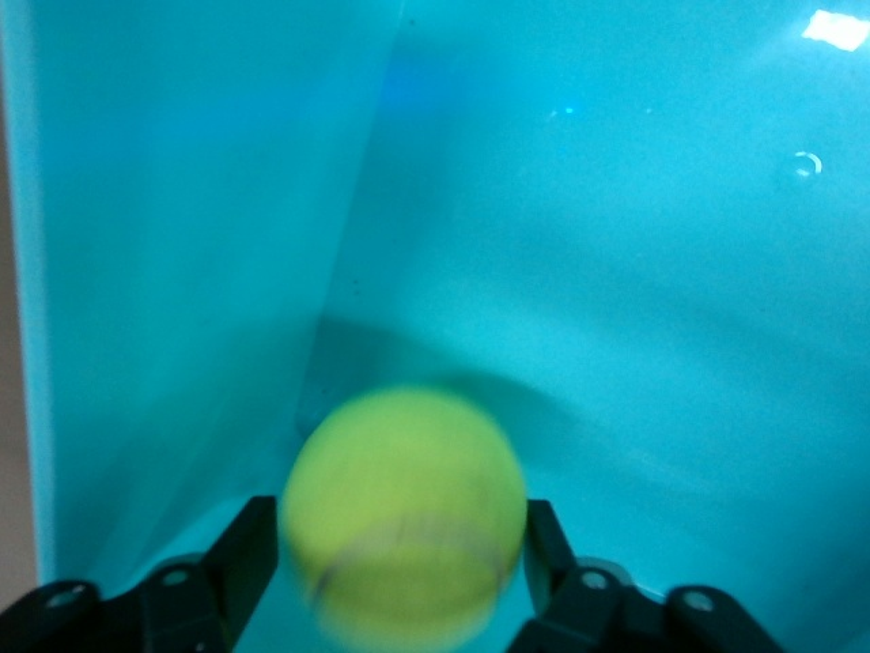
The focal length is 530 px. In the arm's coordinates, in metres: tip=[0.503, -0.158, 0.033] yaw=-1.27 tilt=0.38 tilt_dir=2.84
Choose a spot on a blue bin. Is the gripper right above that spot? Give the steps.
Blue bin: pixel (581, 214)
Where the gripper would land: (403, 520)
Offset right in the image ≈ 0.047 m
Offset up in the image ≈ 0.089 m
Image right, in the arm's axes = (cos(yaw), sin(yaw)) = (cos(-1.27), sin(-1.27)) = (0.296, -0.955)
Image up, in the arm's axes = (-sin(yaw), cos(yaw)) = (0.955, 0.296)
Move = offset right × image right + offset up × image up = 0.047 × (0.296, -0.955) + 0.089 × (0.955, 0.296) = (0.099, -0.019) m
Target = tip + move = (0.503, -0.158) + (0.099, -0.019) = (0.602, -0.177) m
Length of the move = √(0.099² + (-0.019)²) = 0.101 m
Lined up (within 0.02 m)? 0.101 ≥ 0.02, so no
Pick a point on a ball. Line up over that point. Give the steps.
Ball: pixel (403, 506)
Where the gripper would land: (403, 520)
Offset right in the image ≈ 0.007 m
Offset up in the image ≈ 0.025 m
Image right, in the arm's axes = (cos(yaw), sin(yaw)) = (cos(-1.27), sin(-1.27)) = (0.296, -0.955)
Image up, in the arm's axes = (-sin(yaw), cos(yaw)) = (0.955, 0.296)
Move = offset right × image right + offset up × image up = 0.007 × (0.296, -0.955) + 0.025 × (0.955, 0.296) = (0.026, 0.001) m
Target = tip + move = (0.503, -0.158) + (0.026, 0.001) = (0.529, -0.157) m
Length of the move = √(0.026² + 0.001²) = 0.026 m
Already lined up (within 0.02 m)? 0.026 ≥ 0.02, so no
